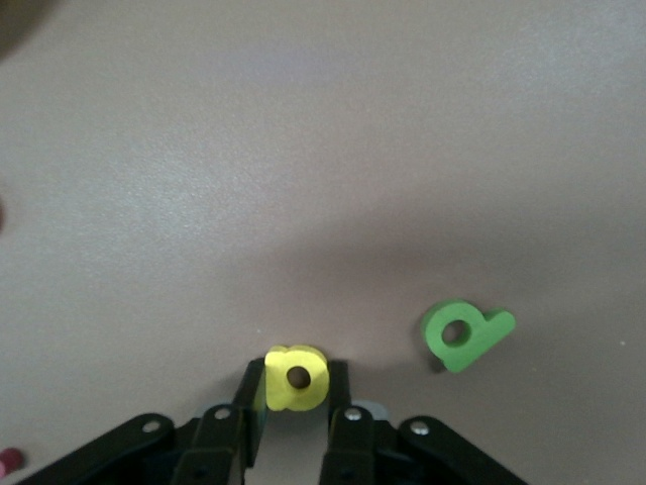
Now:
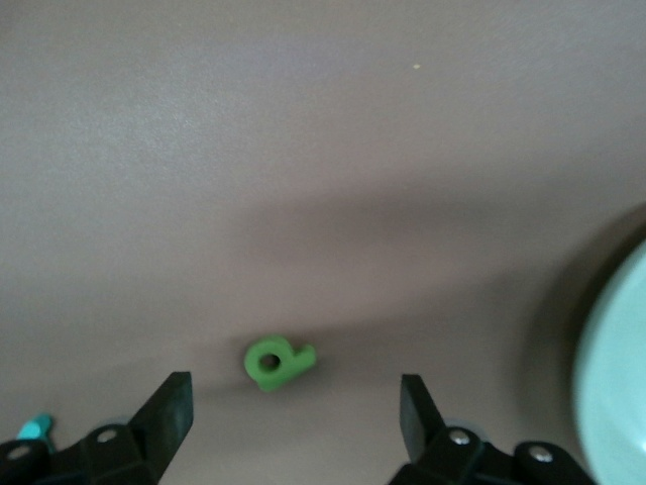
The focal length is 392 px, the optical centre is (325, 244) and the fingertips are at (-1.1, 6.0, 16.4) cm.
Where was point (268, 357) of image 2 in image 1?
[452, 326]
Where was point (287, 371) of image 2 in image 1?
[480, 341]
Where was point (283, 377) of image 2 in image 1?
[477, 349]
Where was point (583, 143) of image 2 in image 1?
out of view
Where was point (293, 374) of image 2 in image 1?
[489, 344]
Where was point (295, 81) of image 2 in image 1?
out of view
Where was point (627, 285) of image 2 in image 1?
out of view
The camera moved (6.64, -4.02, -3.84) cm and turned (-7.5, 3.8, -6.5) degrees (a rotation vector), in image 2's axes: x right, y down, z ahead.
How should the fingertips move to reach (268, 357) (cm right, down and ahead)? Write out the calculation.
Match in image 1: (452, 326)
Lens distortion: small
Without the rotation = (452, 326) rotated by (7.5, -3.8, 6.5) degrees = (415, 284)
Parallax in x = 415 - 268 = 147 px
Pixels from centre = 415 - 325 = 90 px
Depth = (focal length * move right - pixels from centre * move ahead) / parallax = (392 * 6.64 - 90 * (-3.84)) / 147 = (2602.88 - (-345.6)) / 147 = 2948.48 / 147 = 20.1 cm
Right of the camera = (x - centre x) * depth / focal length = (268 - 325) * 20.1 / 392 = -2.9 cm
Down from the camera = (y - centre y) * depth / focal length = (357 - 244) * 20.1 / 392 = 5.8 cm
From the fingertips = (right, down, depth) - fingertips = (-2.9, 5.8, 20.1) - (-1.1, 6.0, 16.4) = (-1.8, -0.2, 3.7) cm
Would the fingertips close on that exact spot? no
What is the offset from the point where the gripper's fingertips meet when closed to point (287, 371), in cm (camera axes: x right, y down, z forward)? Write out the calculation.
Match in image 1: (480, 341)
Lens distortion: small
Without the rotation = (480, 341) rotated by (7.5, -3.8, 6.5) degrees = (439, 301)
Parallax in x = 439 - 287 = 152 px
Pixels from centre = 439 - 325 = 114 px
Depth = (focal length * move right - pixels from centre * move ahead) / parallax = (392 * 6.64 - 114 * (-3.84)) / 152 = (2602.88 - (-437.76)) / 152 = 3040.64 / 152 = 20.0 cm
Right of the camera = (x - centre x) * depth / focal length = (287 - 325) * 20.0 / 392 = -1.9 cm
Down from the camera = (y - centre y) * depth / focal length = (371 - 244) * 20.0 / 392 = 6.5 cm
From the fingertips = (right, down, depth) - fingertips = (-1.9, 6.5, 20.0) - (-1.1, 6.0, 16.4) = (-0.8, 0.5, 3.6) cm
Would the fingertips close on that exact spot? no
